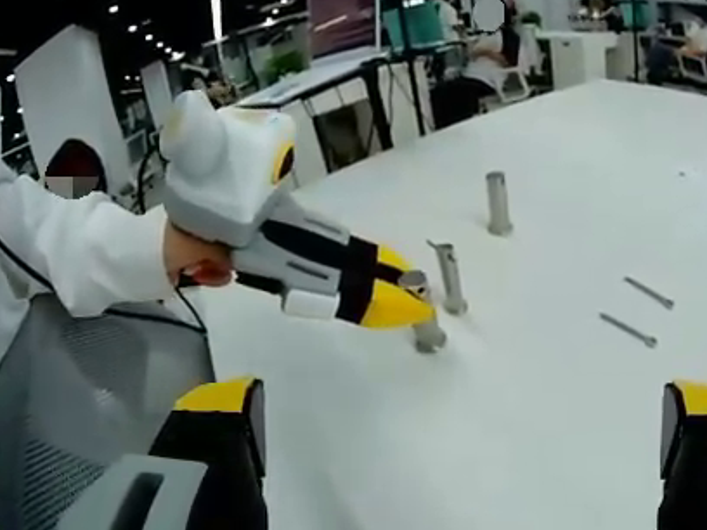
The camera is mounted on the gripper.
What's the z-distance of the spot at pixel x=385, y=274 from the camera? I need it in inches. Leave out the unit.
9.8
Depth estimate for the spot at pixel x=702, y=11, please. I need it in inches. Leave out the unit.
86.4
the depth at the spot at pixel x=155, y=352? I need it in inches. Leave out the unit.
11.6
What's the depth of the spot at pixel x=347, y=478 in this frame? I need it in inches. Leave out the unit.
8.1
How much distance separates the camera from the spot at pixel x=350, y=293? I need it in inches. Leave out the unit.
8.6
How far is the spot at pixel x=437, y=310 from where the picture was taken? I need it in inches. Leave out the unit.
11.8
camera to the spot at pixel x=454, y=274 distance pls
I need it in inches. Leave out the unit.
10.5
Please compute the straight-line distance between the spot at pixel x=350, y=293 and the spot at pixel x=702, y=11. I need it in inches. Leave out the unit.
228.0
